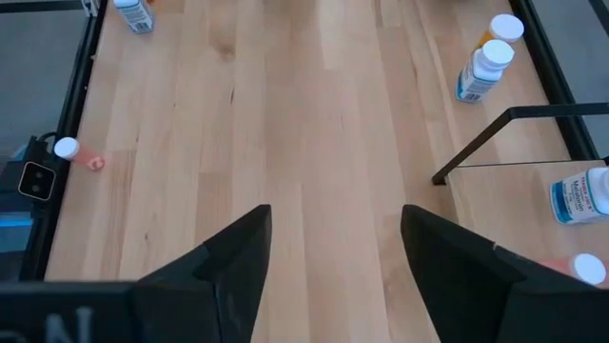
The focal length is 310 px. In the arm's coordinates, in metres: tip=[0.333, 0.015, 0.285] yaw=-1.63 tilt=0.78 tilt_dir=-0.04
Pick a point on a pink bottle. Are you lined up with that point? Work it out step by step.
Pink bottle: at (582, 267)
Going straight down, the gripper lands at: (317, 281)
Offset right in the image ≈ 0.242 m
Offset up in the image ≈ 0.005 m
Image right, in the arm's axes = (cos(yaw), sin(yaw)) = (cos(-1.63), sin(-1.63)) = (-0.059, -0.998)
Image up, in the arm's axes = (-sin(yaw), cos(yaw)) = (0.998, -0.059)
Move = offset right * image right + offset up * image up = 0.242 * (-0.059, -0.998) + 0.005 * (0.998, -0.059) = (-0.009, -0.242) m
New position = tip + move = (0.333, 0.015) + (-0.009, -0.242) = (0.324, -0.227) m
Distance to move = sqrt((-0.009)^2 + (-0.242)^2) = 0.242 m
Lined up (within 0.02 m)? 0.242 >= 0.02, so no
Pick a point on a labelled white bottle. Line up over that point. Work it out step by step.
Labelled white bottle: at (580, 193)
Going straight down, the gripper lands at: (317, 281)
Offset right in the image ≈ 0.278 m
Offset up in the image ≈ 0.081 m
Image right, in the arm's axes = (cos(yaw), sin(yaw)) = (cos(-1.63), sin(-1.63)) = (-0.059, -0.998)
Image up, in the arm's axes = (-sin(yaw), cos(yaw)) = (0.998, -0.059)
Move = offset right * image right + offset up * image up = 0.278 * (-0.059, -0.998) + 0.081 * (0.998, -0.059) = (0.064, -0.282) m
New position = tip + move = (0.333, 0.015) + (0.064, -0.282) = (0.397, -0.267) m
Distance to move = sqrt(0.064^2 + (-0.282)^2) = 0.289 m
Lined up already (within 0.02 m)? 0.289 >= 0.02, so no
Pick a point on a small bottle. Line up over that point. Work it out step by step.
Small bottle: at (481, 74)
Going straight down, the gripper lands at: (317, 281)
Offset right in the image ≈ 0.224 m
Offset up in the image ≈ 0.259 m
Image right, in the arm's axes = (cos(yaw), sin(yaw)) = (cos(-1.63), sin(-1.63)) = (-0.059, -0.998)
Image up, in the arm's axes = (-sin(yaw), cos(yaw)) = (0.998, -0.059)
Move = offset right * image right + offset up * image up = 0.224 * (-0.059, -0.998) + 0.259 * (0.998, -0.059) = (0.245, -0.239) m
New position = tip + move = (0.333, 0.015) + (0.245, -0.239) = (0.578, -0.224) m
Distance to move = sqrt(0.245^2 + (-0.239)^2) = 0.342 m
Lined up already (within 0.02 m)? 0.342 >= 0.02, so no
